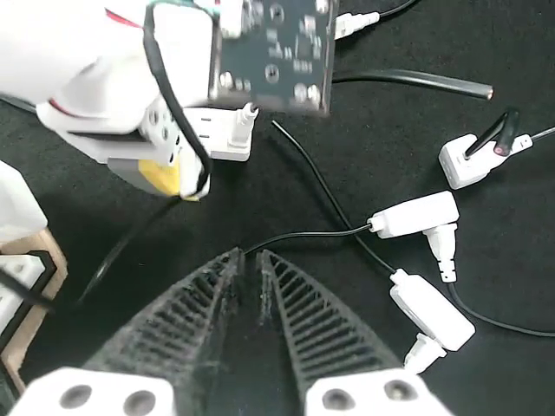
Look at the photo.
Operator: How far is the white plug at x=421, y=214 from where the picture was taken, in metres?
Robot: Approximately 0.262 metres.
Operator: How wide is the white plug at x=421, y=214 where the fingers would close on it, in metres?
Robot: Maybe 0.021 metres.
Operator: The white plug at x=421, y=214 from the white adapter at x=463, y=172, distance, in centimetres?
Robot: Somewhere around 4.6 centimetres.
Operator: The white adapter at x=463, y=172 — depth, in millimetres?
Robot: About 275 millimetres.
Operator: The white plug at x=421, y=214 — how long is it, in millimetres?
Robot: Roughly 58 millimetres.
